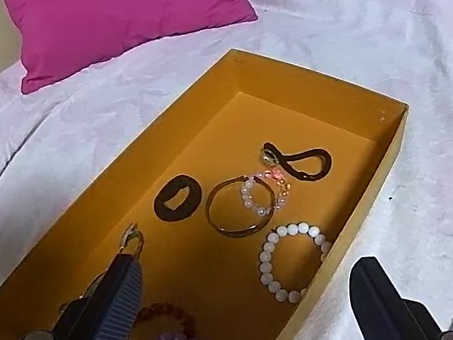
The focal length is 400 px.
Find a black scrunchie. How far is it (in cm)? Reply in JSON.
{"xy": [171, 214], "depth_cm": 36.1}
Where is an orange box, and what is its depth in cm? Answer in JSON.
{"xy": [248, 102], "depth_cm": 45.6}
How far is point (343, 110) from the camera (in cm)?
39.3
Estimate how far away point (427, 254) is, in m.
0.314
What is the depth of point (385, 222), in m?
0.344
